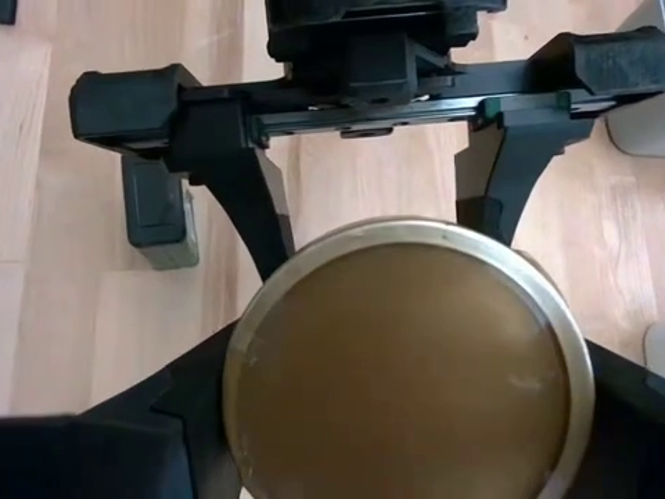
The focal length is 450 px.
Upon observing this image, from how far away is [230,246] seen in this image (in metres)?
0.341

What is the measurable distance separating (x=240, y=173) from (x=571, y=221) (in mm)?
362

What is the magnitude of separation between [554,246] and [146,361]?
1.138ft

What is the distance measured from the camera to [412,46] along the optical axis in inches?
4.99

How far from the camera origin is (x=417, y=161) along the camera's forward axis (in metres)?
0.386

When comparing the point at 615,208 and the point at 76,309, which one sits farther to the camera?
the point at 615,208

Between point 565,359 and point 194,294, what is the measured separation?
0.294 meters

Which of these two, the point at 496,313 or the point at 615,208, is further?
the point at 615,208

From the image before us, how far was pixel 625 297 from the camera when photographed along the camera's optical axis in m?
0.396

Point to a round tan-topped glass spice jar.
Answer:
[406, 363]

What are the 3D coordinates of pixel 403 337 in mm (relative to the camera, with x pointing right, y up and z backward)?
(12, -14, -73)

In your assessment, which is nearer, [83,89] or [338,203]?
[83,89]

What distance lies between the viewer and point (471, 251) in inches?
2.85

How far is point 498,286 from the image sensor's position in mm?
72

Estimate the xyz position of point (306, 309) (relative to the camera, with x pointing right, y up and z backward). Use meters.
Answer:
(-0.004, -0.010, -0.075)

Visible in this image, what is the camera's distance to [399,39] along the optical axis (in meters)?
0.124

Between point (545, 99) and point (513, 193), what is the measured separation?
1.19 inches

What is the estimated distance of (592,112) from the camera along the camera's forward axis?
0.135 m
